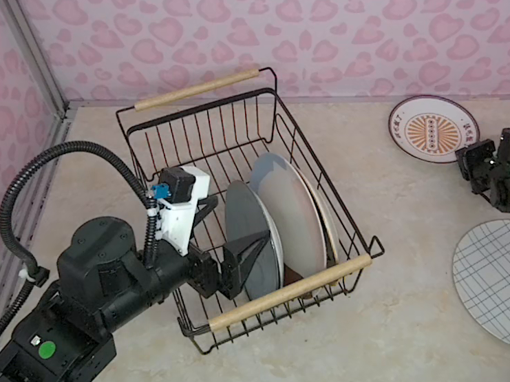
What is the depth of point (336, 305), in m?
0.906
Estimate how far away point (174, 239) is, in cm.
56.4
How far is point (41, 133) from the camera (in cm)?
121.3
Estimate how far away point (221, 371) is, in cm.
84.2
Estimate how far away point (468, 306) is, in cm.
89.9
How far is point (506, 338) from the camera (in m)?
0.861
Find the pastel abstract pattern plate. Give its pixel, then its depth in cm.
(304, 243), 84.1 cm
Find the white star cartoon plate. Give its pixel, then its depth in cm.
(325, 222), 78.5 cm
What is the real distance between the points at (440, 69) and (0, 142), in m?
0.970
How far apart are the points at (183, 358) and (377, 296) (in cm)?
35.2
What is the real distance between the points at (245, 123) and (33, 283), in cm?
62.3
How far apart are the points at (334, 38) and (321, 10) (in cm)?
7.5
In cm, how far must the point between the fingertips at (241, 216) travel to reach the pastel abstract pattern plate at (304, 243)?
22.4
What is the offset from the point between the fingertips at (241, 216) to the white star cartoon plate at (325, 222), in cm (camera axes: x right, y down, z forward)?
11.8, 2.8, 13.6
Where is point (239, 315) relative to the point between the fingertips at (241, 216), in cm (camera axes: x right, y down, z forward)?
-0.7, 14.3, 5.4
